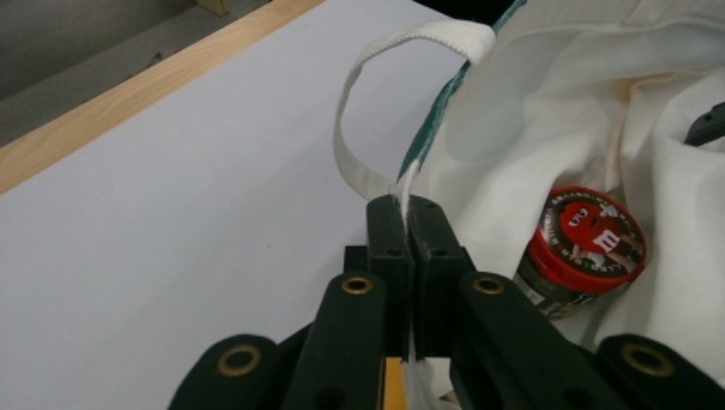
[INFO] point [536, 250] observed depth: 21.4 cm
[INFO] point [96, 376] distance from the red-lidded candy tub located at [585, 246]: 30.1 cm
[INFO] camera range gap point [245, 74] over the red-lidded candy tub located at [585, 246]: 18.2 cm
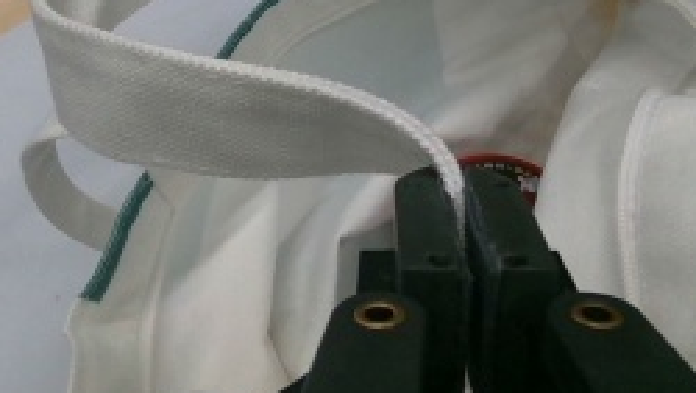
[INFO] point [12, 188] observed depth: 34.3 cm
[INFO] the white strap located at [221, 107] distance from point [4, 263]: 25.5 cm
[INFO] camera range gap point [199, 285] over the white strap located at [221, 107]: 12.5 cm
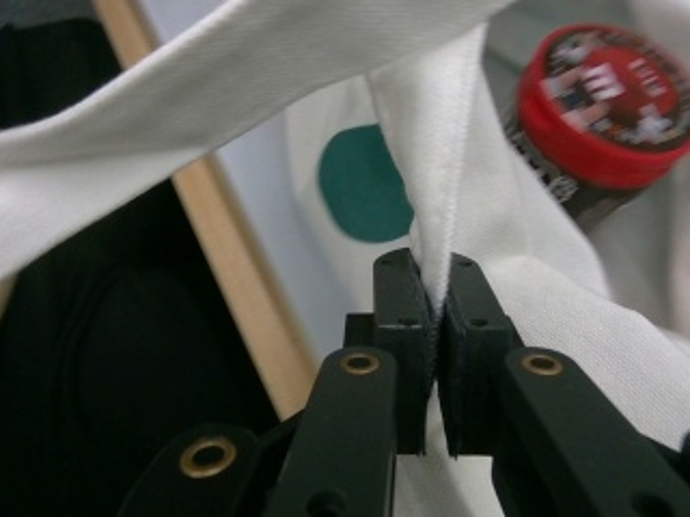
[INFO] point [443, 218] observed depth: 9.5 cm
[INFO] the cup located at [606, 106] distance from point [244, 294]: 15.5 cm
[INFO] camera range gap point [205, 339] over point [537, 250]: 9.9 cm
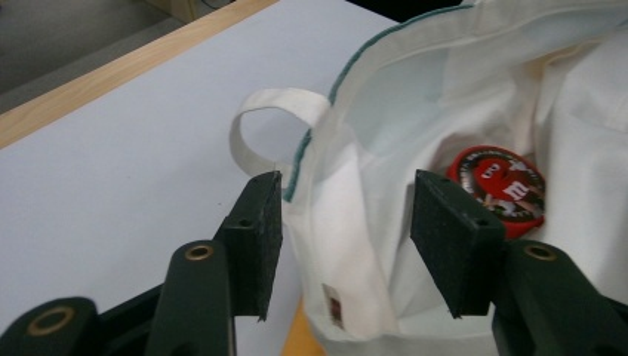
[INFO] the white edge fabric located at [326, 215] observed depth: 20.4 cm
[INFO] the white edge fabric located at [326, 215] distance from point [174, 160]: 17.1 cm
[INFO] camera range gap point [58, 37] over point [174, 160]: 110.1 cm
